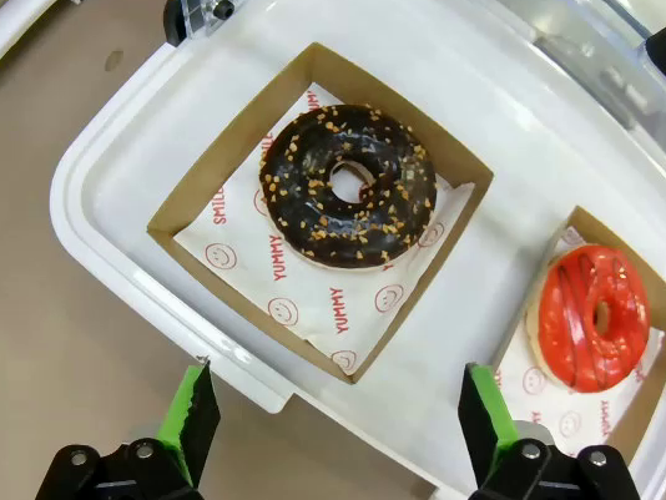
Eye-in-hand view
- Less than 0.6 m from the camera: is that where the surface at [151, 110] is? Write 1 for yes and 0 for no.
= 1
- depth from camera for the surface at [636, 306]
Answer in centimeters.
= 23.7
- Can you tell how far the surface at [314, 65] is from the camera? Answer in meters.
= 0.249
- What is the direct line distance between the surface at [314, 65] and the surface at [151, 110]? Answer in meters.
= 0.098
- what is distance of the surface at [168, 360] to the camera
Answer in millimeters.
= 235
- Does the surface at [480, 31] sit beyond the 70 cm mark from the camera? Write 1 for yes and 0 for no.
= 0
